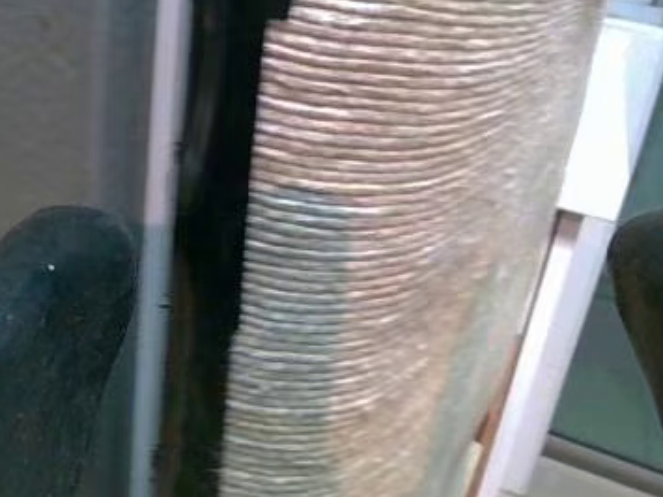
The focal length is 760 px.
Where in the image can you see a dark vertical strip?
(247, 98)

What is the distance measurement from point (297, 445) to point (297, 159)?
2.04 inches

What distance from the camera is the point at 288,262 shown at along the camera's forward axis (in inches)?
4.46

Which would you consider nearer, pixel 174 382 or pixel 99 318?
pixel 99 318

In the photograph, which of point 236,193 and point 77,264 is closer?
point 77,264

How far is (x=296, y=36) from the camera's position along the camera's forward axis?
10.0 centimetres

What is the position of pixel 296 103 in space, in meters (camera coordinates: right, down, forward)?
(-0.005, -0.020, 0.103)

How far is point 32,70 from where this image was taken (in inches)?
3.94

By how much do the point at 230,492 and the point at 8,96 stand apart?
0.074m

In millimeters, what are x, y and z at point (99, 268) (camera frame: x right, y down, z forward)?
(-27, 2, 90)

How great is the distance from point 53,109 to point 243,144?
1.04 inches

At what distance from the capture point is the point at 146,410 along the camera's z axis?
119mm

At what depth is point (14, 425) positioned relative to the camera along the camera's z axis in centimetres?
6.7

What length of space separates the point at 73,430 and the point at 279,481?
5.7 cm

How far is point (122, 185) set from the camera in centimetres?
10.4

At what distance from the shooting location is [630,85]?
0.956m

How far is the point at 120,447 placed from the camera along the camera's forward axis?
0.121 metres

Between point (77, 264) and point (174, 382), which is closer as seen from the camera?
point (77, 264)
